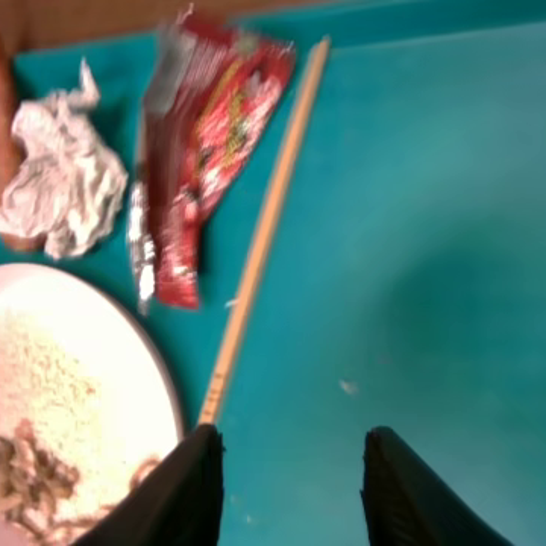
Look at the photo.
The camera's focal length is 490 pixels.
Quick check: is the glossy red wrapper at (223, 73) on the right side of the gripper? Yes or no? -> no
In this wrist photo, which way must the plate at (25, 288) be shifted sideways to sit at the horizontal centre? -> right
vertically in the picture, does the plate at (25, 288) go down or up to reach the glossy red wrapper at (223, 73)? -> up
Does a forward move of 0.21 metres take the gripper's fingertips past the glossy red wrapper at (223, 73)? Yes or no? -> yes
